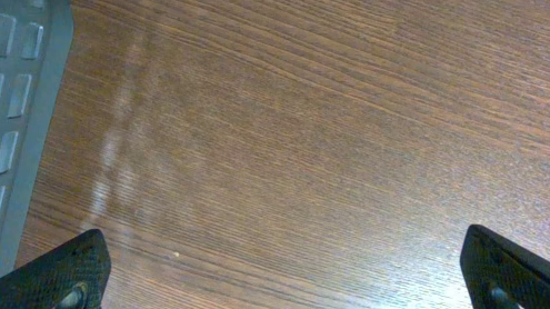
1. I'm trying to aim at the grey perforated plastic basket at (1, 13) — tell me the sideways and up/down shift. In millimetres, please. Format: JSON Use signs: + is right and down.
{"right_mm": -146, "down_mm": -40}
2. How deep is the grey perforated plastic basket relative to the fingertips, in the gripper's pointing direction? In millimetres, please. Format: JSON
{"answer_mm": 117}
